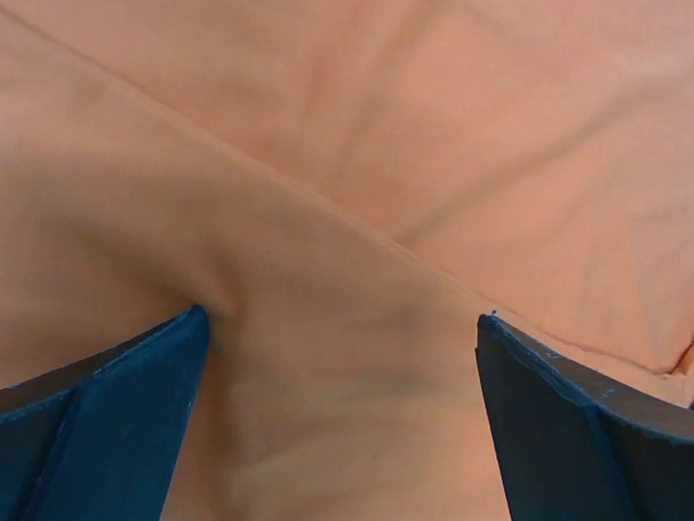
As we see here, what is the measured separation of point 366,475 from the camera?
19.4 cm

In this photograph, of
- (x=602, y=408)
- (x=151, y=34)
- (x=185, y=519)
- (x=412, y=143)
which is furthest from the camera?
(x=412, y=143)

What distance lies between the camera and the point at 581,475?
78 mm

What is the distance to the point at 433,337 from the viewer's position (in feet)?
0.662

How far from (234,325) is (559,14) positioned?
18.9cm

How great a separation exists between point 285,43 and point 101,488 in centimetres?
13.0

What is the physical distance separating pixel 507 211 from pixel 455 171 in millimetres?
34

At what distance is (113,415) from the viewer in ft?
0.317

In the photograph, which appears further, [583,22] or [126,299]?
[583,22]

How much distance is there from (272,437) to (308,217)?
77 mm

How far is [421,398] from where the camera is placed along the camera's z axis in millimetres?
203

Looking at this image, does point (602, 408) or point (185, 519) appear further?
point (185, 519)

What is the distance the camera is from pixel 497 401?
0.125m

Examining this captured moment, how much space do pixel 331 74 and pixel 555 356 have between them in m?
0.113

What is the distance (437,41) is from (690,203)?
204 mm

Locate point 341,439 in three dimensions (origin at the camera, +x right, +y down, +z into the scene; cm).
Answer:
(-0.2, 6.7, 18.6)

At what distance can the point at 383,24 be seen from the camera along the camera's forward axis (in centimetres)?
17.2

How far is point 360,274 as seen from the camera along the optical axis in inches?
7.11

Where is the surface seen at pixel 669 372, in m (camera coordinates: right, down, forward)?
(0.201, 0.069, 0.301)

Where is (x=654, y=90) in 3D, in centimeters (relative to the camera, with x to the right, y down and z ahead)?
(16.0, -8.9, 25.3)

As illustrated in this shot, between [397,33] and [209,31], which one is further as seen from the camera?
[397,33]

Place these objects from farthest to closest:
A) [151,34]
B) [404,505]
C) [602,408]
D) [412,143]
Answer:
1. [404,505]
2. [412,143]
3. [151,34]
4. [602,408]

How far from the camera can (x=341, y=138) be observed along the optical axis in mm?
170
